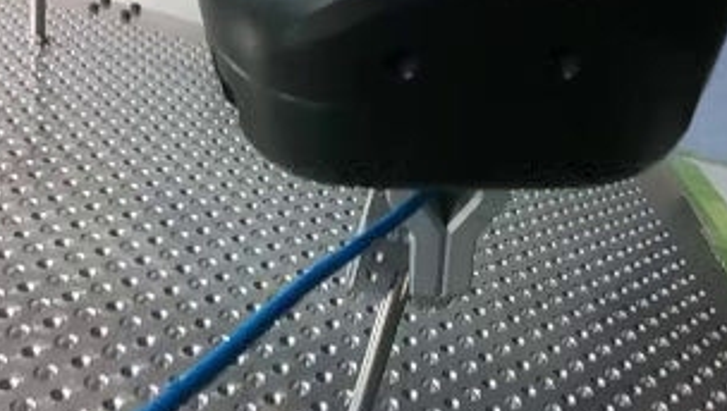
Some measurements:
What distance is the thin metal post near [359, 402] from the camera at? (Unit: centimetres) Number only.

23.4

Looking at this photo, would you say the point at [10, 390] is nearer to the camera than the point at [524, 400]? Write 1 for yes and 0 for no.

1

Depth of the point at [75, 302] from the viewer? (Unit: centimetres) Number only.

33.4

